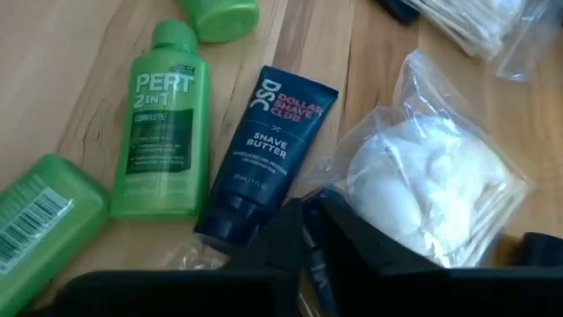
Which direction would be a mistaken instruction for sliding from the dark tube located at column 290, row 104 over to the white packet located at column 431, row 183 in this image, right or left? Left
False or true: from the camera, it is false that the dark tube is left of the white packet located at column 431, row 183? False
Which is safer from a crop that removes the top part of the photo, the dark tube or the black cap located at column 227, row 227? The black cap
